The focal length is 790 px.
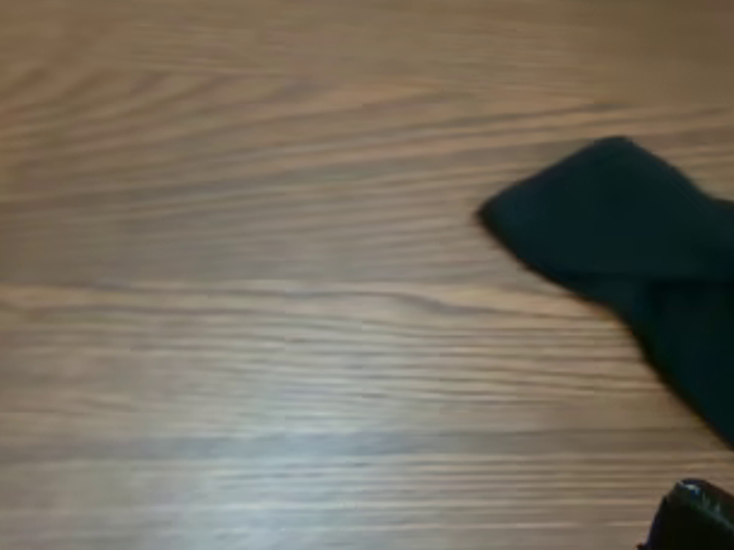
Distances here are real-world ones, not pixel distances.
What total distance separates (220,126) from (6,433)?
0.594 feet

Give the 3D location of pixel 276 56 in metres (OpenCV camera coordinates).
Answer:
(-0.051, -0.121, 0.425)

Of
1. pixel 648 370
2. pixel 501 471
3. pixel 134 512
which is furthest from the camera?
pixel 648 370

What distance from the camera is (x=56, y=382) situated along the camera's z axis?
1.066 feet

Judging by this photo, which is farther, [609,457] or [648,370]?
[648,370]

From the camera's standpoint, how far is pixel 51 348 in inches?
12.98

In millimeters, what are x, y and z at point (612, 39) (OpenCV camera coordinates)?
(151, -147, 497)

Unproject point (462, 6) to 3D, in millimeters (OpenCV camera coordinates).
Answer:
(57, -164, 477)

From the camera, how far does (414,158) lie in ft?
1.38

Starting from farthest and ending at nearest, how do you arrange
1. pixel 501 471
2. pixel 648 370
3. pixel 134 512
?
pixel 648 370, pixel 501 471, pixel 134 512

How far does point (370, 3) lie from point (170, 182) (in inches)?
6.79

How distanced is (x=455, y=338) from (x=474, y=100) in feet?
0.48

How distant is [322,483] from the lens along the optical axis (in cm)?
33.9

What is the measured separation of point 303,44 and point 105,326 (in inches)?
7.71

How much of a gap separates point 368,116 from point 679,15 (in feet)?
0.79

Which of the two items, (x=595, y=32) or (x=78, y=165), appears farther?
(x=595, y=32)

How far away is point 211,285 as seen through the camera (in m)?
0.36

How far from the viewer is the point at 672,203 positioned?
16.69 inches

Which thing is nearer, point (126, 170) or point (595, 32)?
point (126, 170)

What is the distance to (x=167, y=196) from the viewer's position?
37.3 centimetres

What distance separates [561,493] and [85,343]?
22.2cm

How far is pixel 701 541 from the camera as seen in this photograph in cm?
9.0

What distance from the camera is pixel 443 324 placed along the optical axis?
38.6 centimetres
